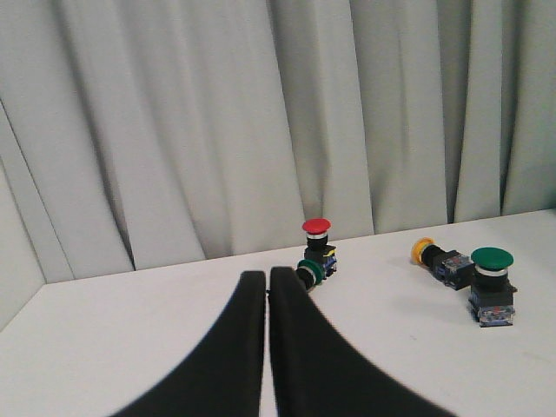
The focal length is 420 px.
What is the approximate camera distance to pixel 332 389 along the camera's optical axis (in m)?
0.064

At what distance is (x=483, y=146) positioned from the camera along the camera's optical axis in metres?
0.631

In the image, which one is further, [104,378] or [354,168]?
[354,168]

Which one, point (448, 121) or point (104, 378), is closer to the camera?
point (104, 378)

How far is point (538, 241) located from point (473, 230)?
3.27 inches

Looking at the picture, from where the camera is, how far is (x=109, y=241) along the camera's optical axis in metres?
0.658

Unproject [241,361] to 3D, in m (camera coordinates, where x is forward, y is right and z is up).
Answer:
(0.072, -0.006, -0.029)

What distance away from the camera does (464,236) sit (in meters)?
0.627

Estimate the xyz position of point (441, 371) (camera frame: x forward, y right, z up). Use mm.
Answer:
(390, 149, -165)

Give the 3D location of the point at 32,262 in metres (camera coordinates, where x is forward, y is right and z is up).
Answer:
(0.656, -0.375, -0.112)

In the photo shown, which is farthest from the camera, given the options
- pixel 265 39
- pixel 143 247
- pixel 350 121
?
pixel 143 247

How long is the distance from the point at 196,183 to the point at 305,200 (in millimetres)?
172

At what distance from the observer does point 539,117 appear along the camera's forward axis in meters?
0.618

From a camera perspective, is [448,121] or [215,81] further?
[448,121]

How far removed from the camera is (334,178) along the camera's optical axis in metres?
0.635

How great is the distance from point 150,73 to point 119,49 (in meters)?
0.050

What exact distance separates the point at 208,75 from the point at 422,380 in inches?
17.56

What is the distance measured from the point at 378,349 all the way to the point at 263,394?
12.1cm

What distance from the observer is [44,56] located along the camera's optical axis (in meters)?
0.557

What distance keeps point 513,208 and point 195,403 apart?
733 millimetres

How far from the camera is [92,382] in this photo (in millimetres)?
446

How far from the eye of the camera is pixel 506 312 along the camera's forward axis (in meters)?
0.431

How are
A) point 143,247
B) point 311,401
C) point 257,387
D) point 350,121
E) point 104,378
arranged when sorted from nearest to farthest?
1. point 311,401
2. point 257,387
3. point 104,378
4. point 350,121
5. point 143,247
